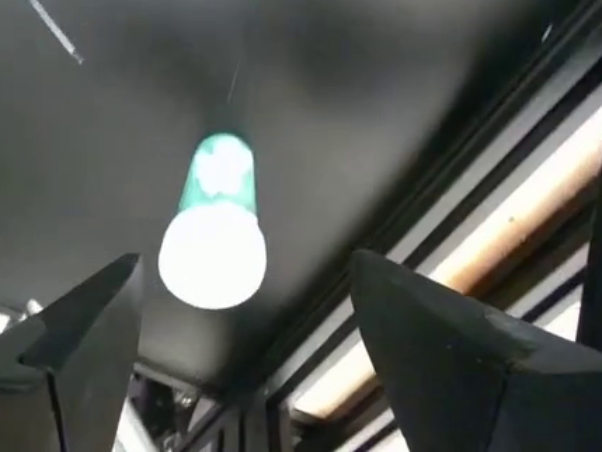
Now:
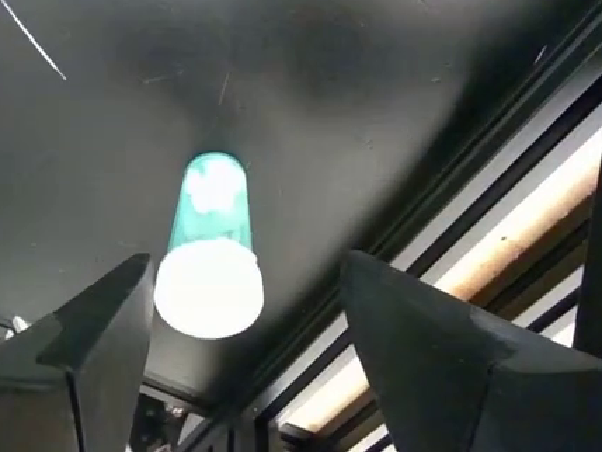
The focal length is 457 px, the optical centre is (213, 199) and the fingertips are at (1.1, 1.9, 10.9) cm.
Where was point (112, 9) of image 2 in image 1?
out of view
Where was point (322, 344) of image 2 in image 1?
[332, 324]
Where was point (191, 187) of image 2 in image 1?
[199, 167]
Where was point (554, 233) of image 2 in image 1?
[562, 213]
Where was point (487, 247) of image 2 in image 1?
[494, 228]
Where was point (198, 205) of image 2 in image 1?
[205, 186]
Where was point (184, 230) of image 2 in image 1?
[191, 204]
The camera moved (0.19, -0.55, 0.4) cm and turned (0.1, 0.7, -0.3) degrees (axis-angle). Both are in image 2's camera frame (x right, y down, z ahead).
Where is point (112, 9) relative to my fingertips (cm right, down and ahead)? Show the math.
In image 1: out of view, so can't triangulate
Estimated depth ~ 13.1 cm
Right of the camera = (x - centre x) * depth / focal length = (112 - 213) * 13.1 / 457 = -2.9 cm
Down from the camera = (y - centre y) * depth / focal length = (9 - 199) * 13.1 / 457 = -5.4 cm
From the fingertips = (right, down, depth) - fingertips = (-2.9, -5.4, 13.1) - (1.1, 1.9, 10.9) = (-4.0, -7.3, 2.2) cm
If I closed now, would that point be between the fingertips? no
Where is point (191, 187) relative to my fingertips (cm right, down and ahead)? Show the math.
In image 1: (199, 167)
Lens distortion: small
Without the rotation = (199, 167) rotated by (-0.1, -0.7, 0.3) degrees = (194, 168)
Shift in y = 168 - 187 = -19 px
Pixels from centre = 168 - 199 = -31 px
Depth = (focal length * move down - pixels from centre * move ahead) / shift = (457 * (-0.55) - (-31) * 0.4) / (-19) = (-251.35 - (-12.4)) / (-19) = -238.95 / (-19) = 12.6 cm
Right of the camera = (x - centre x) * depth / focal length = (191 - 213) * 12.6 / 457 = -0.6 cm
Down from the camera = (y - centre y) * depth / focal length = (187 - 199) * 12.6 / 457 = -0.3 cm
From the fingertips = (right, down, depth) - fingertips = (-0.6, -0.3, 12.6) - (1.1, 1.9, 10.9) = (-1.7, -2.2, 1.7) cm
If I closed now, would that point be between the fingertips? no
